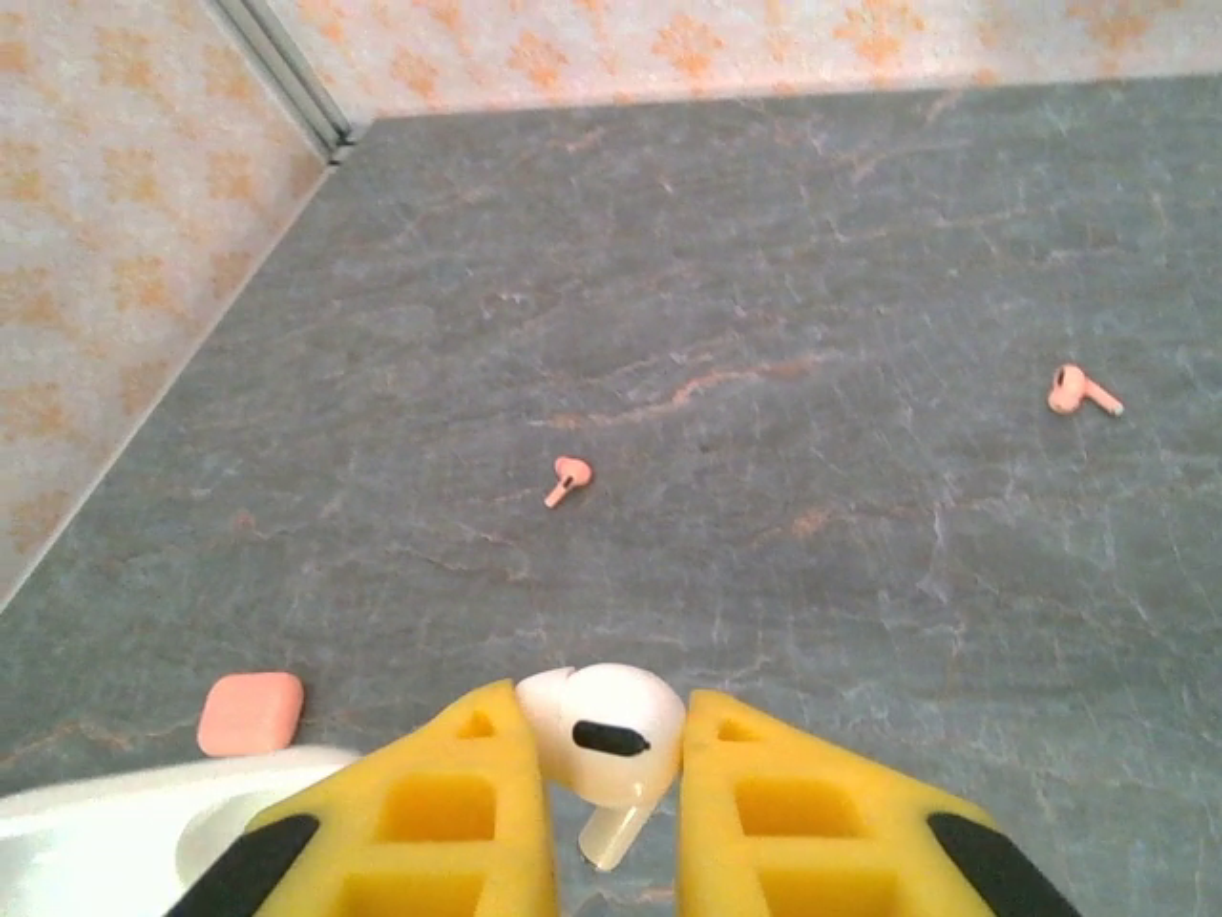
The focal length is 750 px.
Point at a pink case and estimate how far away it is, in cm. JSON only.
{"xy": [251, 713], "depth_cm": 40.3}
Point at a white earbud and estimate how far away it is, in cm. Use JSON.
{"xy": [602, 711], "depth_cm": 8.1}
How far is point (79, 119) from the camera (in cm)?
61.5
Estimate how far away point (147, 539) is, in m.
0.535
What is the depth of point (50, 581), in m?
0.546
